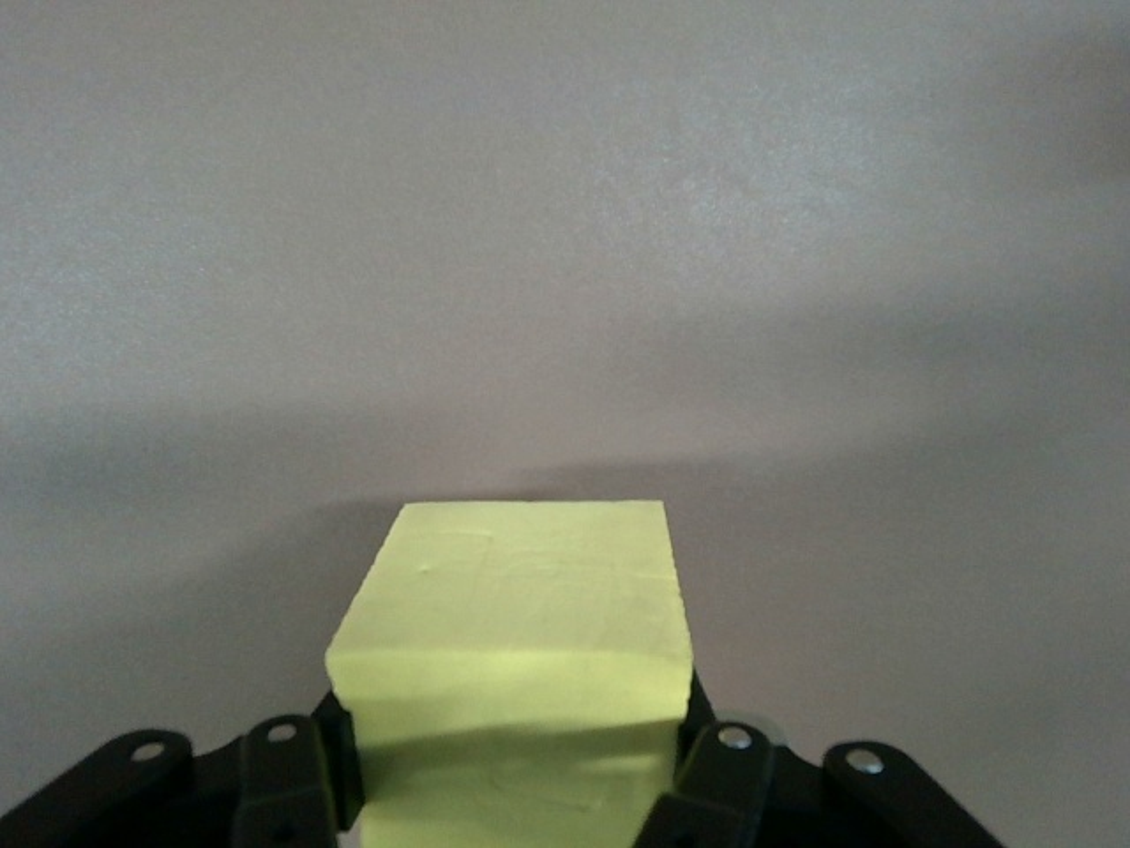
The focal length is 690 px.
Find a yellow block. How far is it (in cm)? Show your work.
Pixel: (507, 658)
Edges: (331, 674), (689, 674)
Apparent size = 689 - 331 = 358 px
Actual size ~ 6.2 cm
Distance from the camera = focal length * actual size / apparent size = 690 * 6.2 / 358 = 11.9 cm
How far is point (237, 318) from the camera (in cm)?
20.9
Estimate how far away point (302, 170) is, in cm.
20.5
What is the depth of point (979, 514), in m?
0.255
